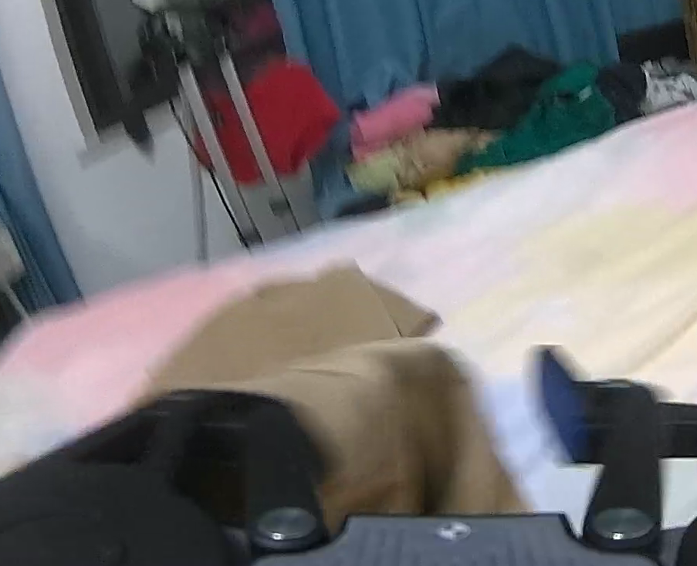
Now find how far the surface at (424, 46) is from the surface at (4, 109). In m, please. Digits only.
1.50
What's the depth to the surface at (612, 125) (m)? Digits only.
1.11
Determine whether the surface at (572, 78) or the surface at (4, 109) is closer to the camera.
surface at (572, 78)
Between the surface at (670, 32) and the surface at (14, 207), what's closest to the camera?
surface at (670, 32)
